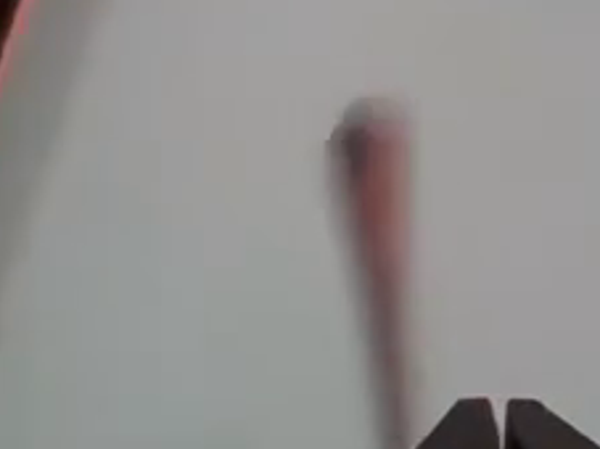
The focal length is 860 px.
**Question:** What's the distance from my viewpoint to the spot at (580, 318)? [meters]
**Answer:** Around 0.217 meters.

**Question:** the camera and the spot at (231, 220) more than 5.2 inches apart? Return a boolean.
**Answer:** true

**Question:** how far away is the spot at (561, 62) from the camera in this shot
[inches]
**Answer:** 9.2 inches from the camera.

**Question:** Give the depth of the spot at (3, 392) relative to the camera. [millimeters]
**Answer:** The spot at (3, 392) sits about 203 millimeters away.

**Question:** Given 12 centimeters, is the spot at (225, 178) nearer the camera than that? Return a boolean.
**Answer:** false

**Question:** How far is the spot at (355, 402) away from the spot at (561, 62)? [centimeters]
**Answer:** About 11.0 centimeters apart.

